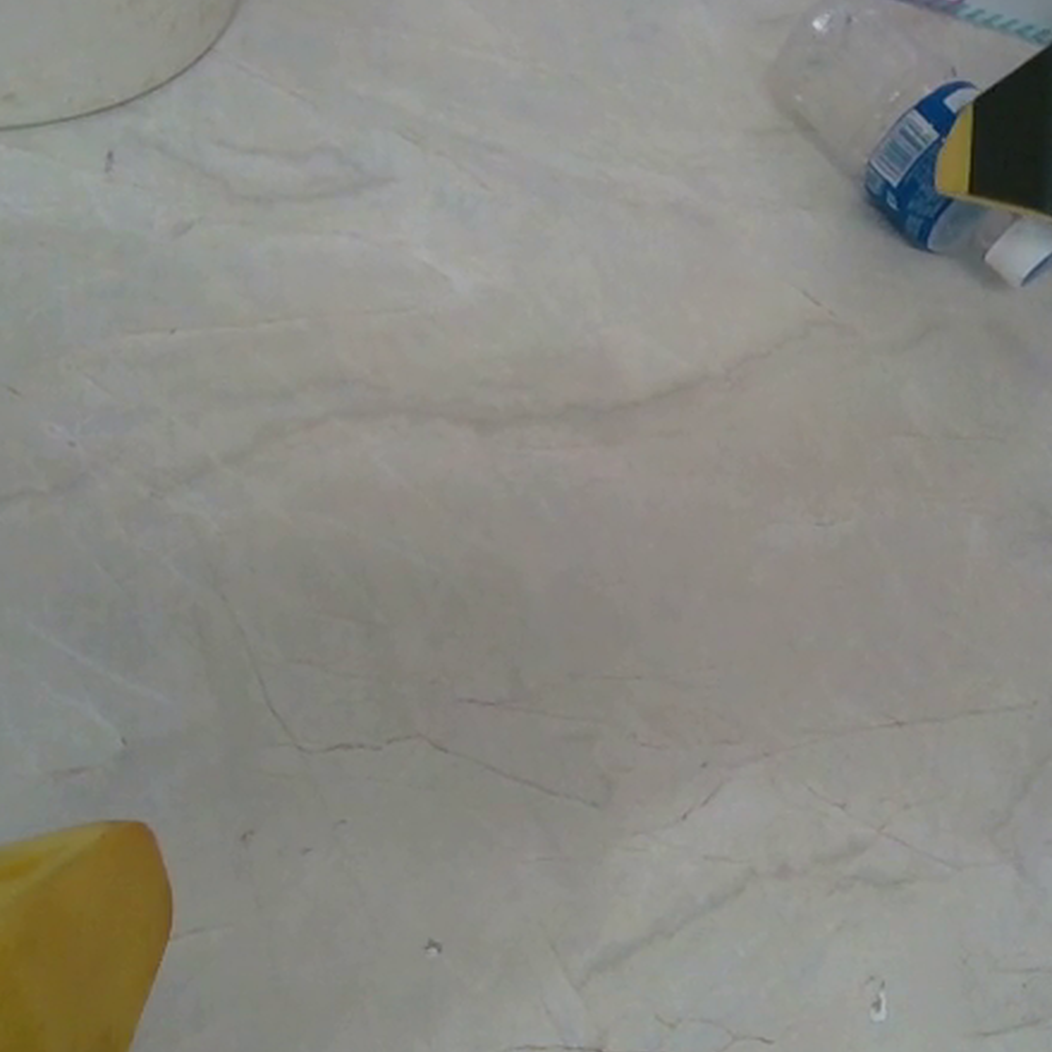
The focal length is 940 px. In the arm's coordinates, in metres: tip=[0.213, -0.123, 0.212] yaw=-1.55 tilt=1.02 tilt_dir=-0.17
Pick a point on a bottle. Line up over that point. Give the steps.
Bottle: pixel (876, 99)
Where the gripper would land: (417, 1002)
Gap right in the picture: about 0.162 m
Gap up in the picture: about 0.370 m
Picture right, in the arm's axes = (cos(yaw), sin(yaw)) = (cos(-1.55), sin(-1.55)) = (0.021, -1.000)
Picture up, in the arm's axes = (-sin(yaw), cos(yaw)) = (1.000, 0.021)
Move = gap right * picture right + gap up * picture up = 0.162 * (0.021, -1.000) + 0.370 * (1.000, 0.021) = (0.373, -0.154) m
Goal = tip + move = (0.213, -0.123) + (0.373, -0.154) = (0.586, -0.277) m
Length of the move = sqrt(0.373^2 + (-0.154)^2) = 0.404 m
Already lined up (within 0.02 m)? 0.404 >= 0.02, so no
